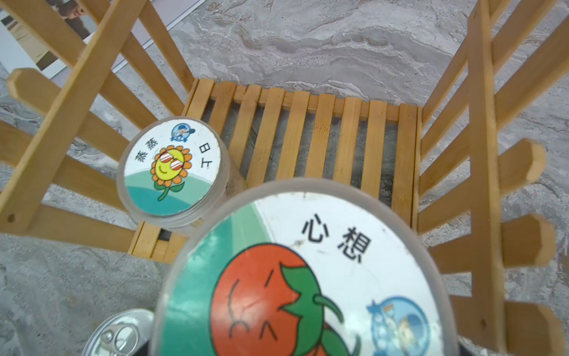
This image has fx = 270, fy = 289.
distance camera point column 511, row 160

13.1 centimetres.

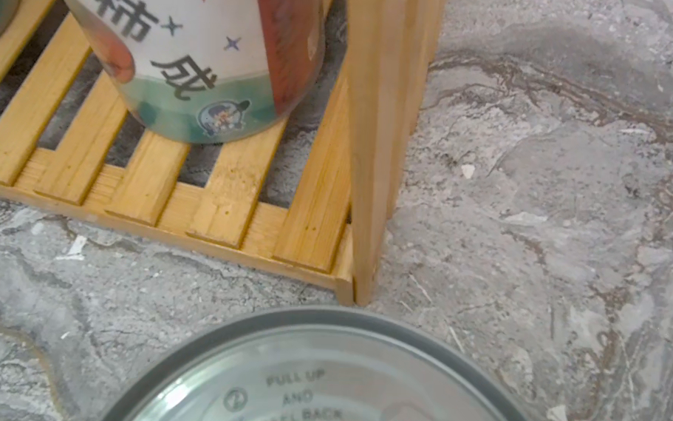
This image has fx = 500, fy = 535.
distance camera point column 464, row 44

23.0 centimetres.

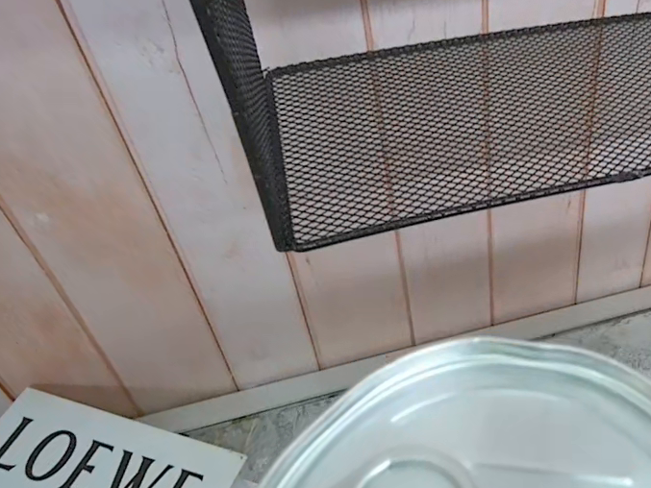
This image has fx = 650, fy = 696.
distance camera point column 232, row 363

52.2 centimetres.

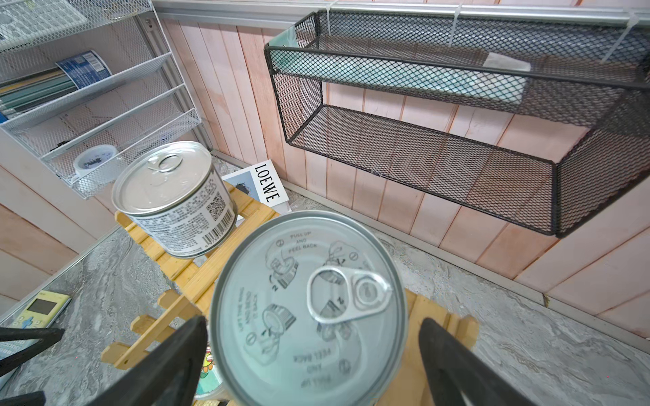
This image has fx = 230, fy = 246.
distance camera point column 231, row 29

46.2 centimetres.

